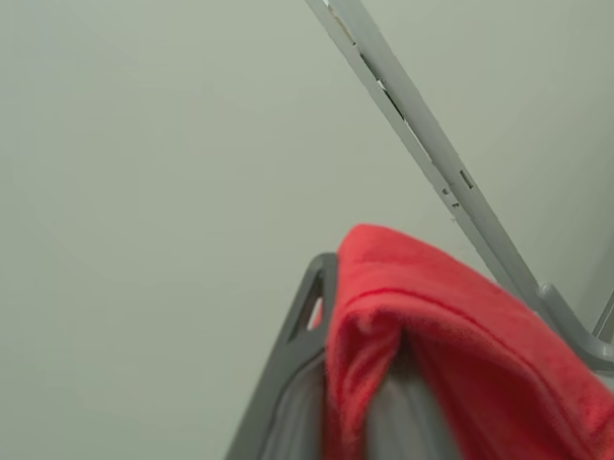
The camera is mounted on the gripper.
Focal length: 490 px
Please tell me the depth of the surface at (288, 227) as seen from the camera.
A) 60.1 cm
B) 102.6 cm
A) 60.1 cm
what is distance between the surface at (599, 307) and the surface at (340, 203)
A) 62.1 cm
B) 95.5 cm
A) 62.1 cm
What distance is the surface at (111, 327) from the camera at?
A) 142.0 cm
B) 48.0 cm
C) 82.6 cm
B) 48.0 cm
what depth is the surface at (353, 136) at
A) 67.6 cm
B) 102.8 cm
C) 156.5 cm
A) 67.6 cm
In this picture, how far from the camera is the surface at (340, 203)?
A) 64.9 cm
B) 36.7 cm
A) 64.9 cm
